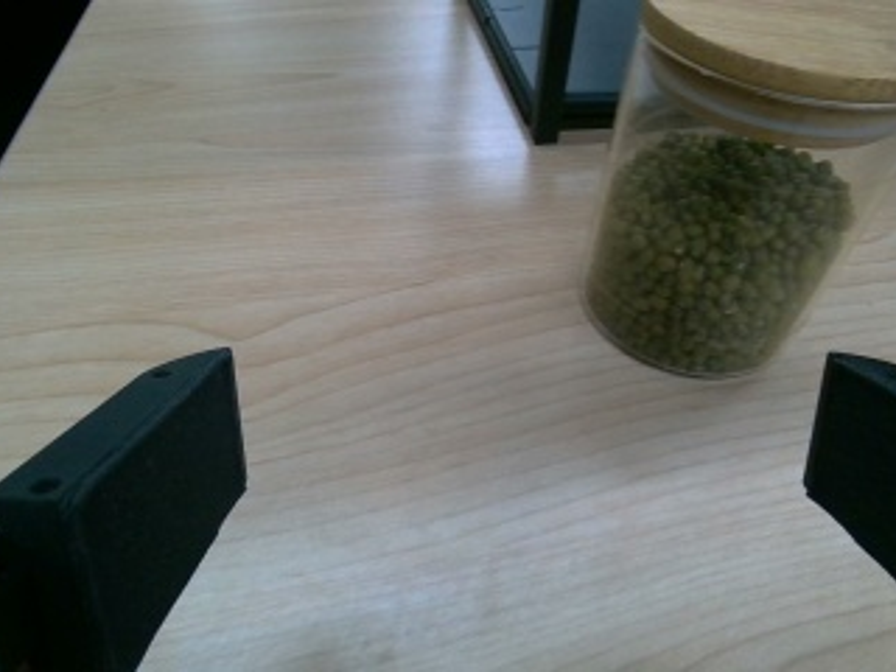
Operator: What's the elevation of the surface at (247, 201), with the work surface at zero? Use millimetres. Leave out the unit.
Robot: 0
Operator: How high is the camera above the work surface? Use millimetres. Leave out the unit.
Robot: 131
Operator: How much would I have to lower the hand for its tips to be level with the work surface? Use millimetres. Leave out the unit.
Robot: 41
